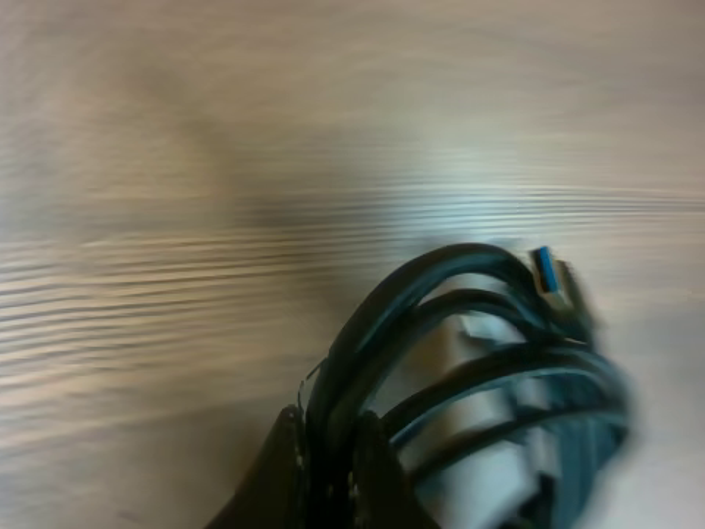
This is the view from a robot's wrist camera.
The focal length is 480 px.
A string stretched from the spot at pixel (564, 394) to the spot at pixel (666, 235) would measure 12 centimeters.
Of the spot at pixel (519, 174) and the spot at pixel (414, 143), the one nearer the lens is the spot at pixel (414, 143).
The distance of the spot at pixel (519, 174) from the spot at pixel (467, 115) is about 3 centimeters.
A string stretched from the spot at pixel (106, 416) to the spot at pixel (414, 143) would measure 12 centimeters.
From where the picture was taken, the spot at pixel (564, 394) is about 16 centimeters away.
